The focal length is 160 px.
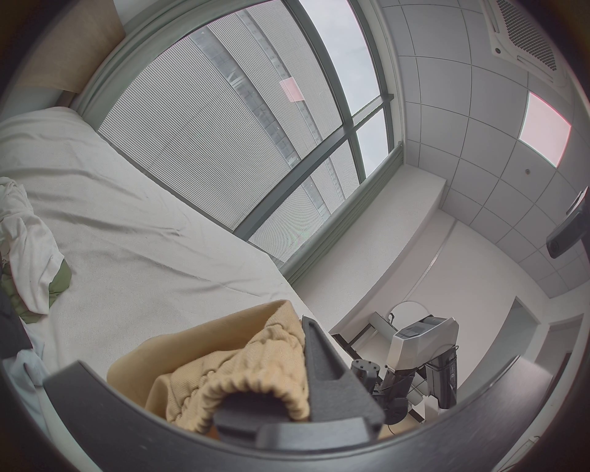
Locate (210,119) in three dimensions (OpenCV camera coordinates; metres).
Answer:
(-0.561, -0.777, 0.837)

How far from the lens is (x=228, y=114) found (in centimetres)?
88.4

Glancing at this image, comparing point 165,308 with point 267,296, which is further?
point 267,296

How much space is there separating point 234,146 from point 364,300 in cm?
215.8

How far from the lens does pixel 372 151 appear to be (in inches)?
71.59

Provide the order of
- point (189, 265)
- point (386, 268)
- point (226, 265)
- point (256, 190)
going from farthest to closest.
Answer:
point (386, 268) → point (256, 190) → point (226, 265) → point (189, 265)

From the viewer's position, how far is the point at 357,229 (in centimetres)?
207.7

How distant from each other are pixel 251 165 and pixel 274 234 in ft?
2.323

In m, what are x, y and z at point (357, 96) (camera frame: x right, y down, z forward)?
(0.709, -1.574, 1.349)

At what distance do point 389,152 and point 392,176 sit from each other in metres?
0.381

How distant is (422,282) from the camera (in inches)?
77.75

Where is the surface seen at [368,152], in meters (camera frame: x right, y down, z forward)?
(0.952, -1.081, 1.785)

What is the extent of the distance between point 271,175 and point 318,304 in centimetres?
155.0

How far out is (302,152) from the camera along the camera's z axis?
141.4 cm

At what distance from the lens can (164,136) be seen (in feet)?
2.346

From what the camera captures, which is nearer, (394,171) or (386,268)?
(386,268)

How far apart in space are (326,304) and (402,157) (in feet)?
8.216

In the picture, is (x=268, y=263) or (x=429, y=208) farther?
(x=429, y=208)

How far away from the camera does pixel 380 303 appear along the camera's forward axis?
2.117 metres

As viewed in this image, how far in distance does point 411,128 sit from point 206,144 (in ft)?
8.046

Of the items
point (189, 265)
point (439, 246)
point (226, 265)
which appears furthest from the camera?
point (439, 246)

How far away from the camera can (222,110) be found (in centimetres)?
84.3

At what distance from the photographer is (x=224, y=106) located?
2.748 feet
